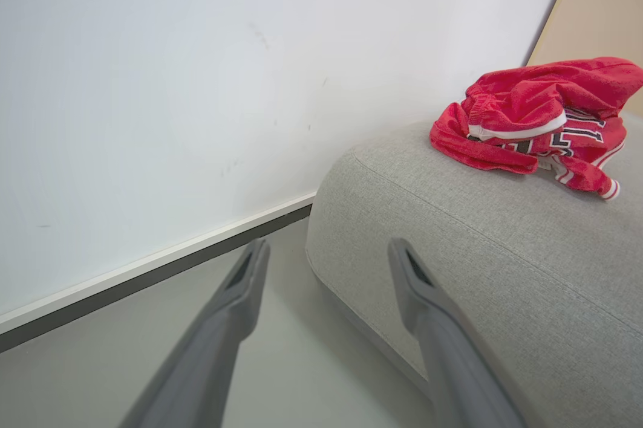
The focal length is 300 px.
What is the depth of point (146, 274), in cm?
57.0
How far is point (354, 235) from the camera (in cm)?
41.8
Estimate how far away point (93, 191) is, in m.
0.432
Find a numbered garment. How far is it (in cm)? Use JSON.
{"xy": [535, 120], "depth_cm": 31.5}
